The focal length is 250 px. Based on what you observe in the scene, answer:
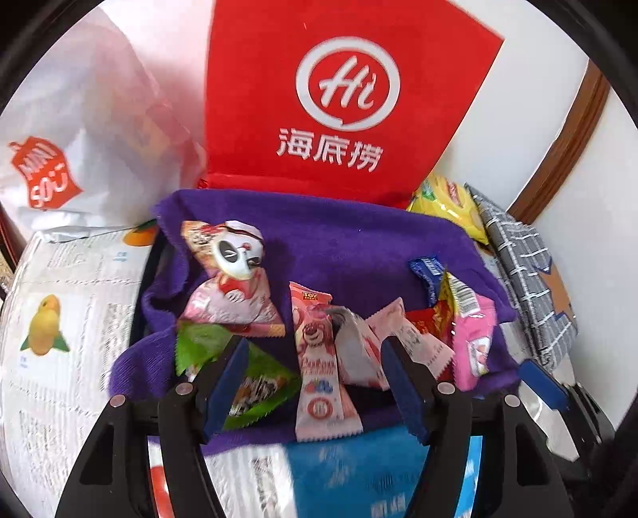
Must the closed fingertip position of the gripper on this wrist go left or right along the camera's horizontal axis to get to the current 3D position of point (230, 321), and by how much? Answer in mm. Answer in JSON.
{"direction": "left", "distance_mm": 58}

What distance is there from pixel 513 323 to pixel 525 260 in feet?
0.58

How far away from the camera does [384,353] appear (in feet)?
0.36

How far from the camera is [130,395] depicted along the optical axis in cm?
10.3

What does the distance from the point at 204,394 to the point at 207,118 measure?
197 millimetres

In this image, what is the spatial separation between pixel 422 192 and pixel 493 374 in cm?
22.9

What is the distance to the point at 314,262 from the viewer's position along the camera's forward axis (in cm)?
23.2

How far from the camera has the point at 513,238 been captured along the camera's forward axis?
0.37m

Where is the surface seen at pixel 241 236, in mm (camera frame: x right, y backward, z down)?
(-47, -152, -26)

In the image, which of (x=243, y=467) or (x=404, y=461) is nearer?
(x=404, y=461)

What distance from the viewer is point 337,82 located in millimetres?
144

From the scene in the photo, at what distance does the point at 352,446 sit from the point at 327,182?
219 mm

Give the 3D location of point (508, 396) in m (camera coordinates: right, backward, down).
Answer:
(0.072, -0.061, 0.045)

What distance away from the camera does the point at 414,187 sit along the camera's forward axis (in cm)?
23.9

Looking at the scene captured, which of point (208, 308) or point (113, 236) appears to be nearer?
point (208, 308)

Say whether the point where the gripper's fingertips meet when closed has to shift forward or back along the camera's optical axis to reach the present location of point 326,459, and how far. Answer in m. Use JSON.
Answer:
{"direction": "back", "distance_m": 0.035}

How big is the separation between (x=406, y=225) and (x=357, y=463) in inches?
9.64

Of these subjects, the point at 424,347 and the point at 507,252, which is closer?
the point at 424,347

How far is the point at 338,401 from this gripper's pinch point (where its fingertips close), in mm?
41

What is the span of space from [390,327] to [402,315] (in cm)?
1.3

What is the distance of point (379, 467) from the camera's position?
95mm

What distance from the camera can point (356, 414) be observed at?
131 mm

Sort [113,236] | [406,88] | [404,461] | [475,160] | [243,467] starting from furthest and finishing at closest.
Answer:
1. [475,160]
2. [113,236]
3. [406,88]
4. [243,467]
5. [404,461]

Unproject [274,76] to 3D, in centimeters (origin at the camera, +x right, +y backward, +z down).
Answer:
(-3.0, -13.6, -15.0)

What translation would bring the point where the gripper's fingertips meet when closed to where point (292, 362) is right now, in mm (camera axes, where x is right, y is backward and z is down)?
(-16, -44, 29)

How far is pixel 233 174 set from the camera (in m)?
0.21

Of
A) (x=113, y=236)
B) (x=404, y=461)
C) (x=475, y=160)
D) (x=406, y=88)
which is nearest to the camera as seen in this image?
(x=404, y=461)
